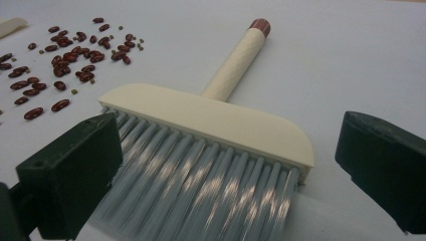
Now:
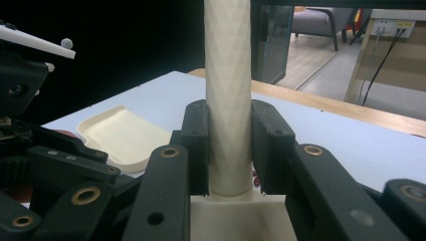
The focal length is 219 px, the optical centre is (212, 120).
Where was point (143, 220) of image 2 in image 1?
on the gripper
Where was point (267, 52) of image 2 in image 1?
out of view
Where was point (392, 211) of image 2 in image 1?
on the gripper
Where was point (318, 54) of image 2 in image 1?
out of view
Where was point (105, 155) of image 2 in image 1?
moved
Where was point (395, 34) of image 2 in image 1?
out of view
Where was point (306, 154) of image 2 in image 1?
on the gripper
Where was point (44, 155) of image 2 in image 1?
moved
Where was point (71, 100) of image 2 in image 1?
out of view
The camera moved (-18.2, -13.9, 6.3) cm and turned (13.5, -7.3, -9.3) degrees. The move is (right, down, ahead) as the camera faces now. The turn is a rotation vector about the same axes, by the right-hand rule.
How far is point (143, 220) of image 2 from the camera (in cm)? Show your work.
In image 1: it moves with the camera, so can't triangulate
Estimated depth ≈ 4.5 cm
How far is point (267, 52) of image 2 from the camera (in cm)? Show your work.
In image 1: out of view, so can't triangulate
Estimated depth ≈ 171.3 cm
